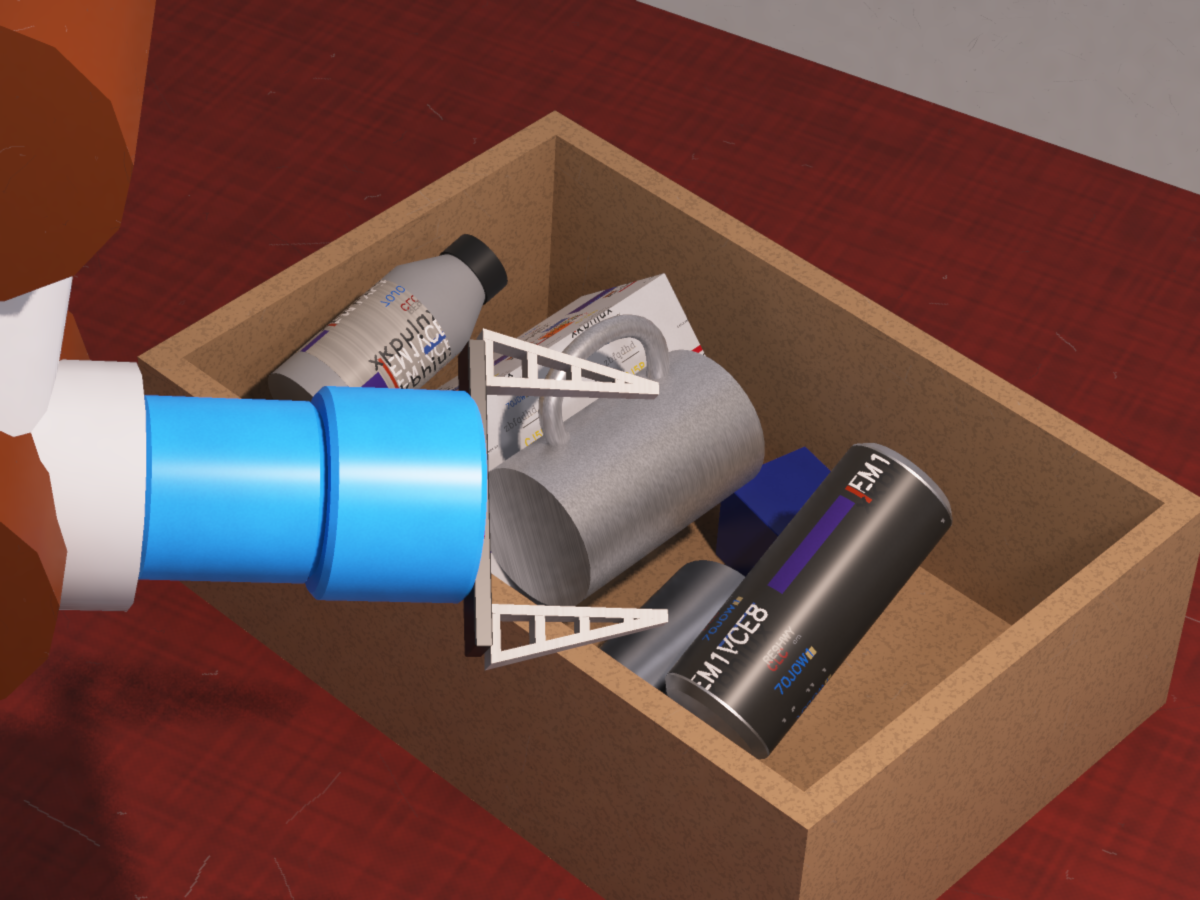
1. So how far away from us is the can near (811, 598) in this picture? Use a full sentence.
The distance between the lens and the can near (811, 598) is 1.39 m.
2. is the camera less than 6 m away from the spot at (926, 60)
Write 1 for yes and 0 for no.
1
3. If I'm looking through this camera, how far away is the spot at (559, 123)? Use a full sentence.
Relative to the camera, the spot at (559, 123) sits at a depth of 1.62 m.
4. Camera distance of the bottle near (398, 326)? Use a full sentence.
The scene depth at the bottle near (398, 326) is 1.48 m.
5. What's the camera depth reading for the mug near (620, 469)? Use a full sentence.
The scene depth at the mug near (620, 469) is 1.43 m.
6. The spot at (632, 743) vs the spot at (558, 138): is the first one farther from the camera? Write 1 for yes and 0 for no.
0
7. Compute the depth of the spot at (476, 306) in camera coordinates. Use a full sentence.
The distance between the lens and the spot at (476, 306) is 1.51 m.
